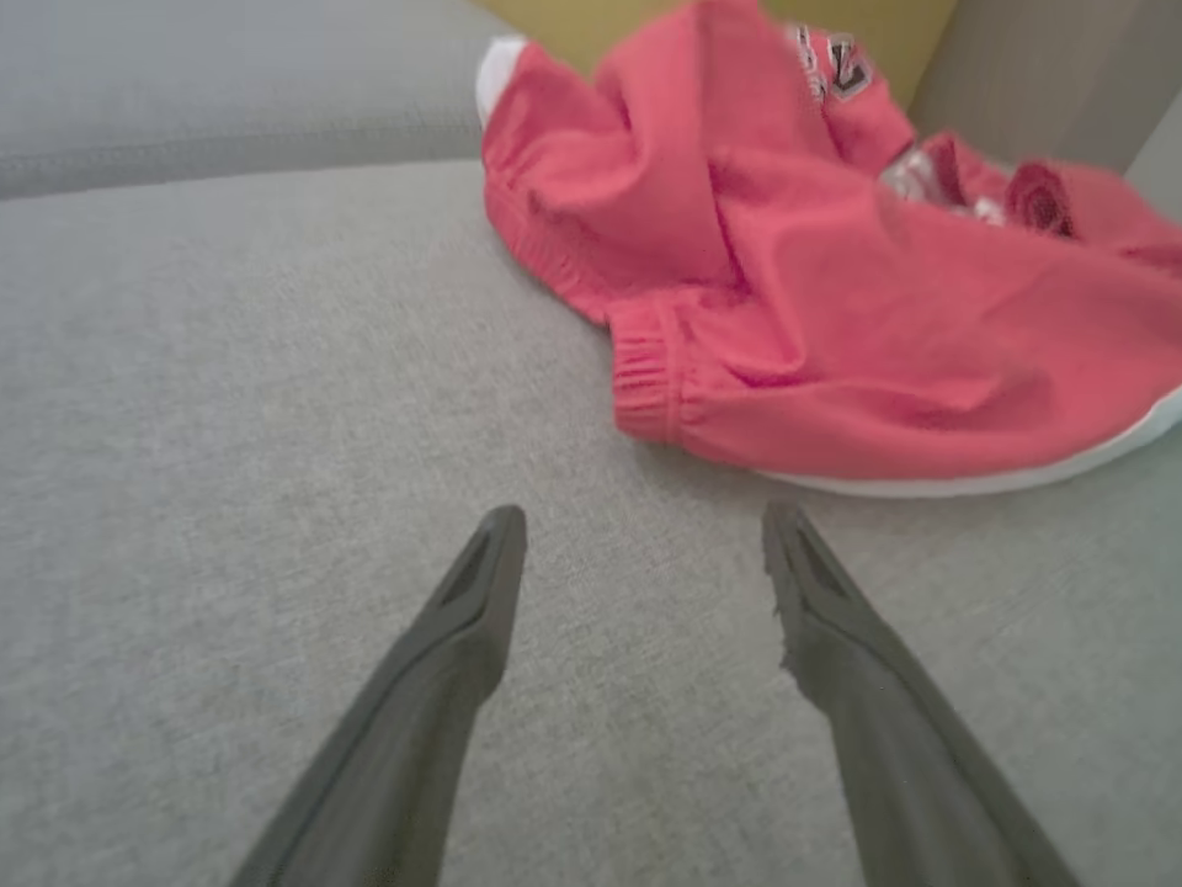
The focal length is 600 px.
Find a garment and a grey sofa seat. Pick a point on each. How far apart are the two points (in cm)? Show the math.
Garment: at (877, 346), depth: about 17.6 cm
Grey sofa seat: at (214, 386), depth: about 16.6 cm
Gap in the image plane: about 18.9 cm
Depth gap = 17.6 - 16.6 = 1.0 cm
Distance = sqrt(gap in the image plane^2 + depth gap^2) = sqrt(18.9^2 + 1.0^2) = 18.9 cm
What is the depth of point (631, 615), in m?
0.14
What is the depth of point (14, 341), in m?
0.17
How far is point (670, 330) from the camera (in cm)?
16.6
